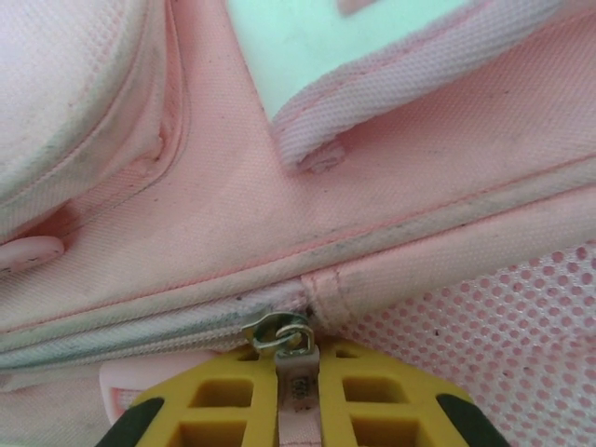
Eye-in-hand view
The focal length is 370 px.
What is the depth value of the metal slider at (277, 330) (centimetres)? 7.7 cm
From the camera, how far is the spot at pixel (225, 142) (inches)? 3.4 in
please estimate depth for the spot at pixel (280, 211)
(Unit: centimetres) 8.1 cm
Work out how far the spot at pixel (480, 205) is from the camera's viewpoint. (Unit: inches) 2.9 in
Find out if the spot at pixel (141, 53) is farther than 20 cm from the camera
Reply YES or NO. NO
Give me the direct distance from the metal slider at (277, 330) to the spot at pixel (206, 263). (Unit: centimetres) 2.2 cm
